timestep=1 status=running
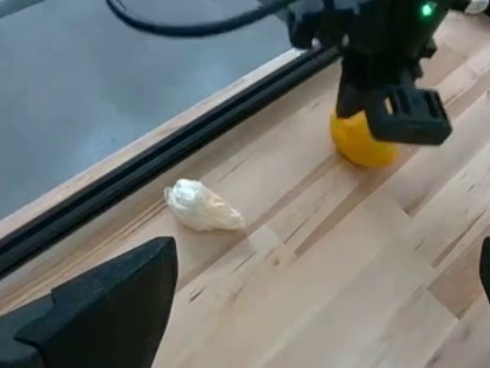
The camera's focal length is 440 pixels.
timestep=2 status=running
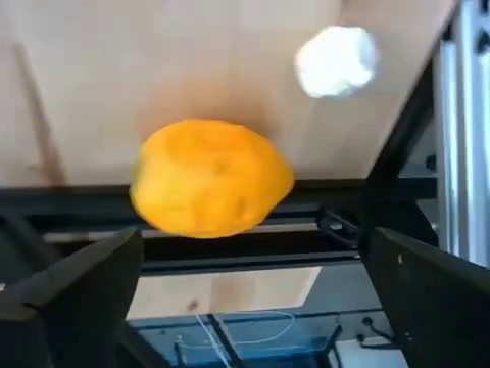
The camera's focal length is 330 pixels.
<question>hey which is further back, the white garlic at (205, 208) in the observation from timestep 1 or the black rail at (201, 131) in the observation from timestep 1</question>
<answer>black rail</answer>
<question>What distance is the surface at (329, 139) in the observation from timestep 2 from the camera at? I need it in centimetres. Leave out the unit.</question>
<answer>19.4</answer>
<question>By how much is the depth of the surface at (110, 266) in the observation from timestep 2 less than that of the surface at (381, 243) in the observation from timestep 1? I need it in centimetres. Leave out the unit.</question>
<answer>31.5</answer>
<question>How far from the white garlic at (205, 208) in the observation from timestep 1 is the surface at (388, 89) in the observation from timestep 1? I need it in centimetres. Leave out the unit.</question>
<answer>17.3</answer>
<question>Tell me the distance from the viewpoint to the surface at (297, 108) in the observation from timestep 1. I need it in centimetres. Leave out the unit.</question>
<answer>46.2</answer>
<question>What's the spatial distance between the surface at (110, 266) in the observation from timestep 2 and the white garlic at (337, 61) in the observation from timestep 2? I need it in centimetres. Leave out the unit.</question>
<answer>11.5</answer>
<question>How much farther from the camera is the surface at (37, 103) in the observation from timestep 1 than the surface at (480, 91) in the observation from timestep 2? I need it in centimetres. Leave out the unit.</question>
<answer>136.1</answer>
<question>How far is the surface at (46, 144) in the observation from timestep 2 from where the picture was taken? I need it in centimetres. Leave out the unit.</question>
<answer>16.6</answer>
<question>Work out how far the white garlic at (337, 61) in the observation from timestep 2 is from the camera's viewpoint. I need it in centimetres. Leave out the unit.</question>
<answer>13.8</answer>
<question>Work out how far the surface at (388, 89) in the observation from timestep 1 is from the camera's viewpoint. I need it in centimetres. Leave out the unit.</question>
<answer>28.4</answer>
